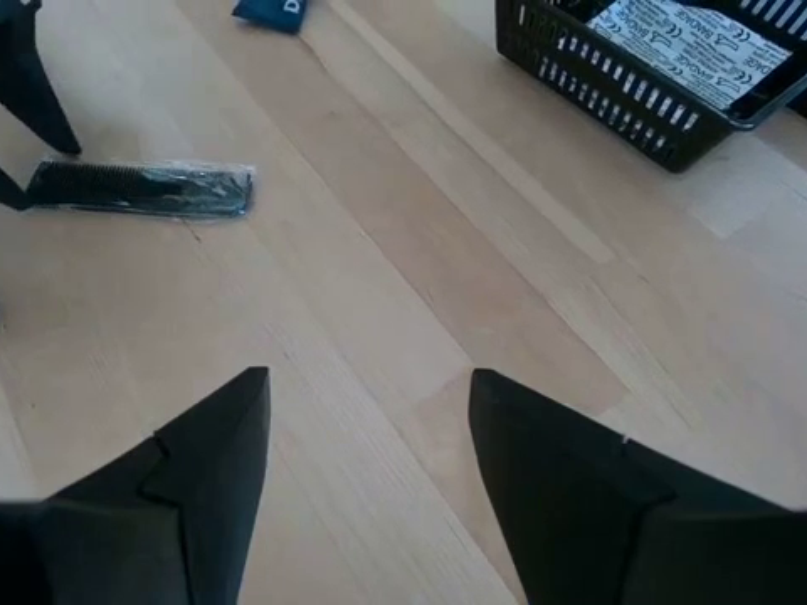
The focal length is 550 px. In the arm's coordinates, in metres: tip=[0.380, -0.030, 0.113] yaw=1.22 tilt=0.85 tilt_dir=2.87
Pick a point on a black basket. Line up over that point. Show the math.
Black basket: at (671, 125)
Going straight down, the gripper lands at: (377, 492)
Gap right in the picture ≈ 0.147 m
Gap up in the picture ≈ 0.162 m
Picture right, in the arm's axes = (cos(yaw), sin(yaw)) = (cos(1.22), sin(1.22)) = (0.344, 0.939)
Picture up, in the arm's axes = (-sin(yaw), cos(yaw)) = (-0.939, 0.344)
Move = gap right * picture right + gap up * picture up = 0.147 * (0.344, 0.939) + 0.162 * (-0.939, 0.344) = (-0.102, 0.194) m
New position = tip + move = (0.380, -0.030) + (-0.102, 0.194) = (0.278, 0.164) m
Distance to move = sqrt((-0.102)^2 + 0.194^2) = 0.219 m
Lined up before the move (within 0.02 m)? 0.219 >= 0.02, so no
